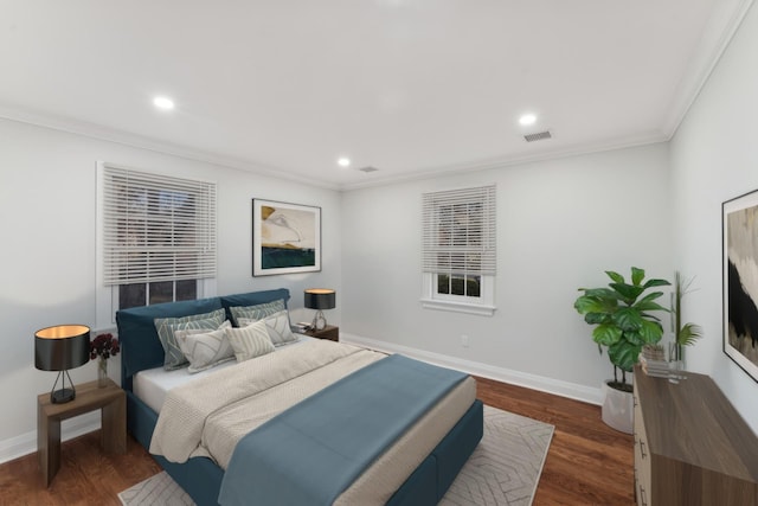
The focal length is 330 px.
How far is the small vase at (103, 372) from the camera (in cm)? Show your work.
Opposite edges: (103, 357), (102, 388)
True span ≈ 24.5 cm
Span in pixels = √((103 - 102)² + (388 - 357)²) = 31 px
Depth = focal length × true span / span in pixels = 330 × 24.5 / 31 = 260.8 cm
